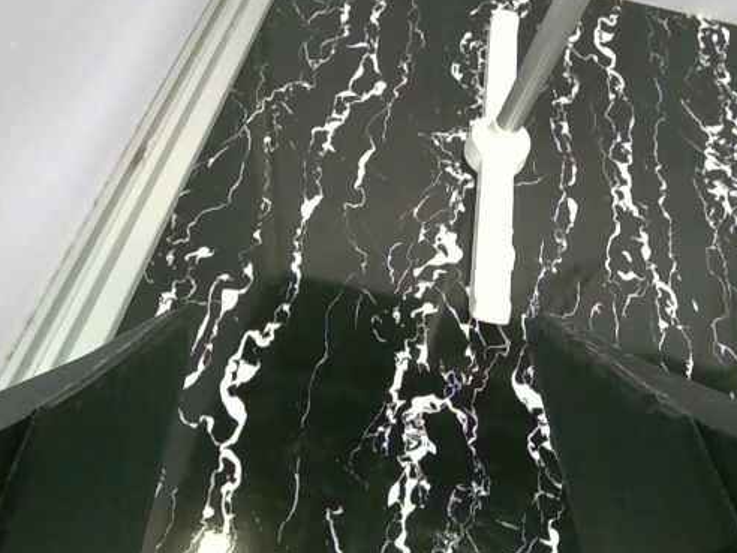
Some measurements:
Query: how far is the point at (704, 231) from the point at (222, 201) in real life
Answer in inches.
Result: 17.5 inches
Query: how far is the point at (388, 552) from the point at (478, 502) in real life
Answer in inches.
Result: 2.8 inches
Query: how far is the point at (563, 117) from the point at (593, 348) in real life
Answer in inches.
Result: 21.1 inches
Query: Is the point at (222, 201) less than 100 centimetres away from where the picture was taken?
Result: yes
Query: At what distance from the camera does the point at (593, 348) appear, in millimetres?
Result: 114 millimetres
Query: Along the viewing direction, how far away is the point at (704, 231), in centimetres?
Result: 54.1 centimetres
